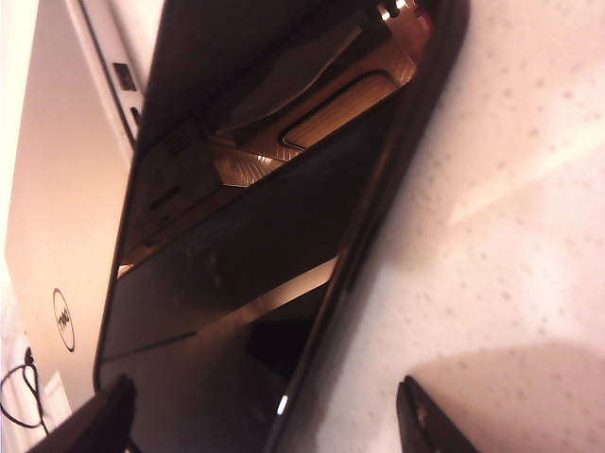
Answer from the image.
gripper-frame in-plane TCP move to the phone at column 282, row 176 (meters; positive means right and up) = [+0.00, +0.04]
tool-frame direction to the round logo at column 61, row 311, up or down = down
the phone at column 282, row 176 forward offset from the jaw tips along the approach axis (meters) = 0.03
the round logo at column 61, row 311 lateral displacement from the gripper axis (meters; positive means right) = -0.13
